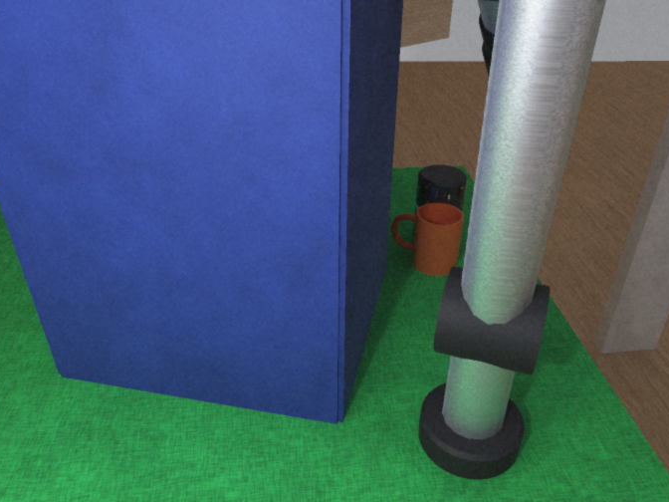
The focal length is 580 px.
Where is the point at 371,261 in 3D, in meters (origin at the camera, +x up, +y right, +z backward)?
(-0.012, 0.044, -0.669)

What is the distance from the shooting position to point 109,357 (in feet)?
2.07

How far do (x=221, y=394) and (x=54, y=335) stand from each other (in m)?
0.19

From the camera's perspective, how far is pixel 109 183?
0.51 meters

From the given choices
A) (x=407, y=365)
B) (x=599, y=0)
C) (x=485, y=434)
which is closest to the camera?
(x=599, y=0)

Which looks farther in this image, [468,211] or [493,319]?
[468,211]

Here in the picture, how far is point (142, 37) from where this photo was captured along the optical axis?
429 millimetres

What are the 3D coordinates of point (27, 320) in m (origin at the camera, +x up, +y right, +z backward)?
(-0.086, -0.382, -0.750)

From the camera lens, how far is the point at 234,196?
484 millimetres

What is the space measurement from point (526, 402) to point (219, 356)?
0.34 meters

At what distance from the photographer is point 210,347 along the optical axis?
587mm

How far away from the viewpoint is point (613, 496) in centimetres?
53.1

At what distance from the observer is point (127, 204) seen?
1.689 ft

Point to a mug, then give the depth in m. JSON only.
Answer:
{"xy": [433, 238], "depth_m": 0.799}

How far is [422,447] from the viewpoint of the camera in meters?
0.57

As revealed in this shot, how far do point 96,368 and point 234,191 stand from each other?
11.68 inches

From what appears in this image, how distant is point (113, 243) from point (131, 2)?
0.22m

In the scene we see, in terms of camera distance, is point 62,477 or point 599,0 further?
point 62,477
